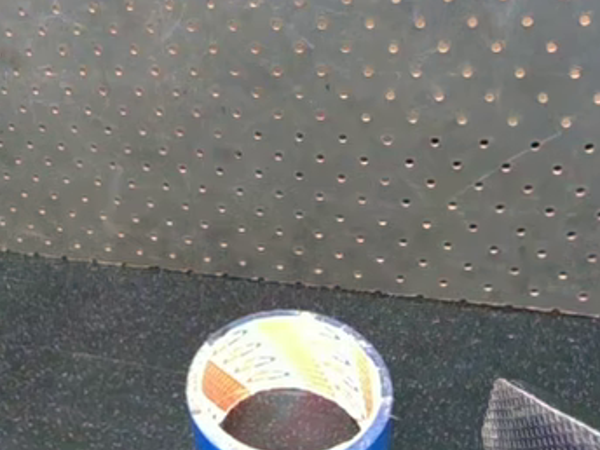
**depth from camera for the pegboard at (x=367, y=124)
(Unit: mm)**
340

**In this picture, how far from the camera is the surface at (x=7, y=35)? (Unit: mm)**
356

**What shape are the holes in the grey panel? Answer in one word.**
Round

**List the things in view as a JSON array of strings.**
["roll of blue tape", "grey panel with holes", "dark speckled surface", "grey textured object"]

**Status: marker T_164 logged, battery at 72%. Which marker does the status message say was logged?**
T_164

**The tape roll at (x=288, y=417) is how far from the camera? (Unit: mm)**
296

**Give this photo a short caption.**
Blue tape roll near a perforated panel

